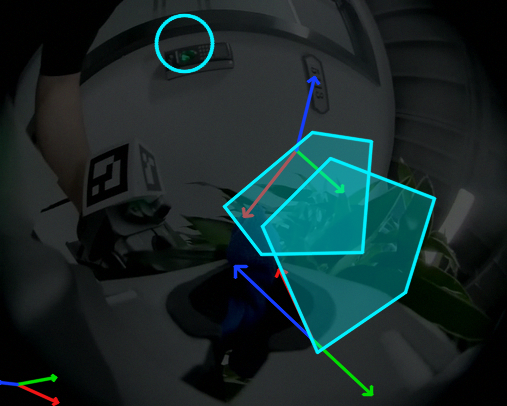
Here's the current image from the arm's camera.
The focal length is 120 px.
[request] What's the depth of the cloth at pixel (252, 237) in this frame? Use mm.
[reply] It's roughly 85 mm from the lens.
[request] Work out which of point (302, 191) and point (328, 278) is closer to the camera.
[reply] The nearer one is point (328, 278).
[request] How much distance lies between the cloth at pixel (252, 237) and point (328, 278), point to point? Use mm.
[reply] It's about 61 mm.
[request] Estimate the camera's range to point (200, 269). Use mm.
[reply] 75 mm, roughly.
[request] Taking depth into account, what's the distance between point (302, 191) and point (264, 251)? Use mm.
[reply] Close to 226 mm.
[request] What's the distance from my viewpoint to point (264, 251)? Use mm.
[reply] It's 79 mm away.
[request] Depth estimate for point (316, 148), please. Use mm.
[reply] 454 mm, roughly.
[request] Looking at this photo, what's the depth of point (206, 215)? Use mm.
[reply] 401 mm, roughly.
